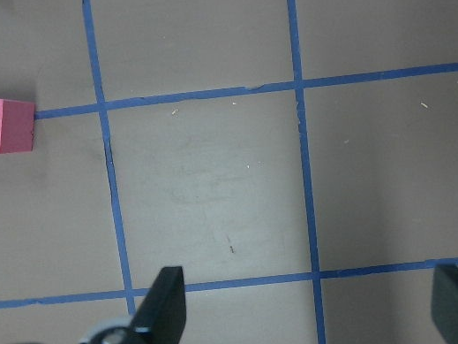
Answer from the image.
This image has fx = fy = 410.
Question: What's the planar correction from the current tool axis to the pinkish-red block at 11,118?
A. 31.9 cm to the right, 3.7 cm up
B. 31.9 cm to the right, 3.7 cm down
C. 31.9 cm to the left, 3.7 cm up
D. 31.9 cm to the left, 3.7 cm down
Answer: C. 31.9 cm to the left, 3.7 cm up

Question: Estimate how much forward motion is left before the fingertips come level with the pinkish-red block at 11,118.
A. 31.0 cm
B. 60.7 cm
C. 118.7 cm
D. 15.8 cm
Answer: A. 31.0 cm

